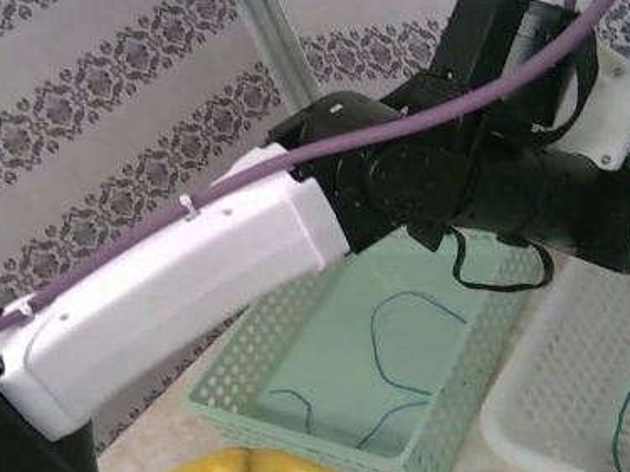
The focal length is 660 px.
Operator: From the camera, how far is the spot at <190, 358>? Tell me briefly.
Robot: About 33.1 in.
Operator: Tell which is farther away: the spot at <550, 207> or the spot at <382, 178>. Tell me briefly.
Robot: Looks like the spot at <550, 207>.
Operator: Tell me if the spot at <194, 274> is beyond 21 in from the camera.
Robot: No
Operator: depth of the spot at <135, 340>
Tell me briefly.
Robot: The depth is 12.1 in.
Operator: How far off is the spot at <382, 178> from the spot at <173, 291>? Tell me briefly.
Robot: approx 4.4 in
Operator: Say the depth of the spot at <506, 152>. Tell me briefly.
Robot: Somewhere near 13.8 in.
Operator: What distance is there between the spot at <135, 340> and the spot at <194, 274>? Tell me briefly.
Robot: About 1.7 in.
Operator: What's the distance between the spot at <550, 207> and the spot at <506, 152>? Tell me briefly.
Robot: Straight line: 1.9 in.
